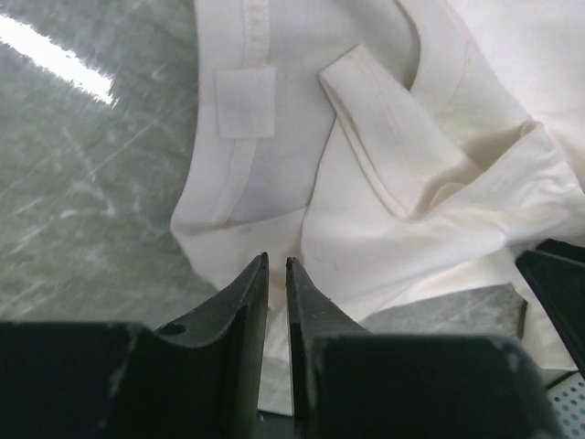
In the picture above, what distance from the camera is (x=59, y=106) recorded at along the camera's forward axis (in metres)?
0.145

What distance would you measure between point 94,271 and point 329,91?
152 millimetres

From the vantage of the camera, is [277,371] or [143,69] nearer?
[143,69]

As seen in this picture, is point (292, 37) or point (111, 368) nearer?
point (111, 368)

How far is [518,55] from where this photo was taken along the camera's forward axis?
18.9cm

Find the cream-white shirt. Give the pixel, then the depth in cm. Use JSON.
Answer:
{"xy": [383, 137], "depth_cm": 18.4}

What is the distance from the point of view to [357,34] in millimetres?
162

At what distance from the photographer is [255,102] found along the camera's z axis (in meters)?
0.166

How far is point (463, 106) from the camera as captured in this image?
185 mm

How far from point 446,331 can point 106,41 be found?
0.322 metres

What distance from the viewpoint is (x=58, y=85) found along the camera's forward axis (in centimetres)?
14.1

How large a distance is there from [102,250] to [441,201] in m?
0.186

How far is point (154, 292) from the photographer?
0.206 meters

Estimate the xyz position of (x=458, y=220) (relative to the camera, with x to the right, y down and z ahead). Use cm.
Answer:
(10.2, -0.1, 21.8)

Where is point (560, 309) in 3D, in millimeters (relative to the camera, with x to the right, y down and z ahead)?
(154, 50, 202)

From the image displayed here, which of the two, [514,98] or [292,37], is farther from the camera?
[514,98]

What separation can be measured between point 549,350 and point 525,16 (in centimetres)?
27.1

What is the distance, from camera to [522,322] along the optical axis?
34.4 centimetres
